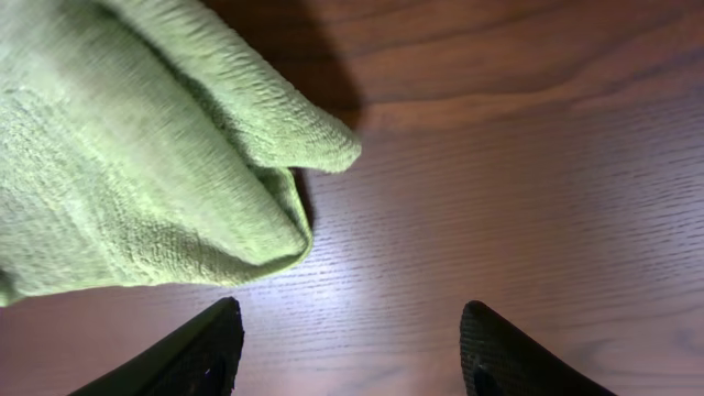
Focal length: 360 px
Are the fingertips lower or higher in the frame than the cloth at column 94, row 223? lower
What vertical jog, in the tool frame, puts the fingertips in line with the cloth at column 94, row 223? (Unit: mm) down 28 mm
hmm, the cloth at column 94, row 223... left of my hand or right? left
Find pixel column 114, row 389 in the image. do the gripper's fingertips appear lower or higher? higher
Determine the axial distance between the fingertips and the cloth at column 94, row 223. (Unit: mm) 106 mm
